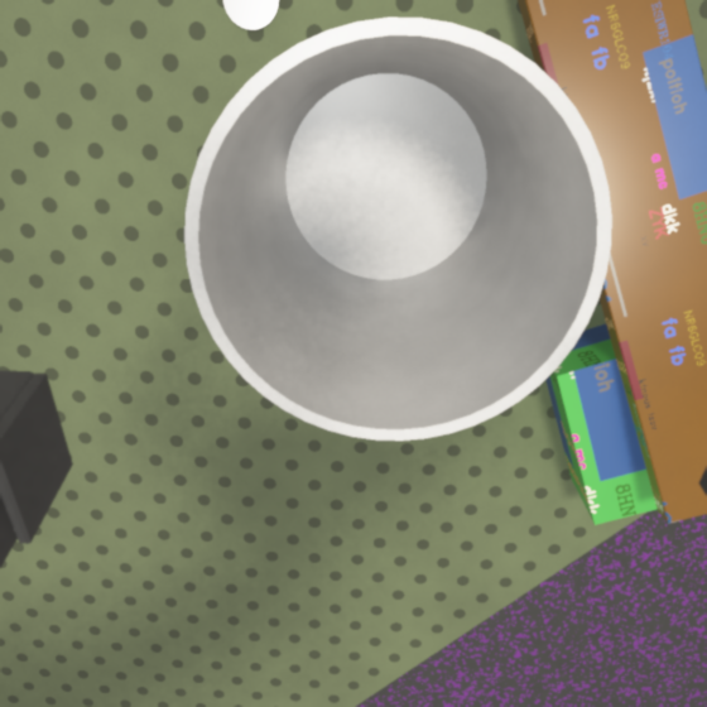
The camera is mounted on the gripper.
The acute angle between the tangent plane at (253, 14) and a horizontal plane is 0 deg.
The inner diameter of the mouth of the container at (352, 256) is 0.095 metres.
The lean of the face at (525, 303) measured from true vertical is 1 deg.
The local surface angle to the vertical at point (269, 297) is 1 deg.
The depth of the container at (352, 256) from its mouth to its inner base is 0.136 metres.
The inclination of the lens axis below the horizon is 68 deg.
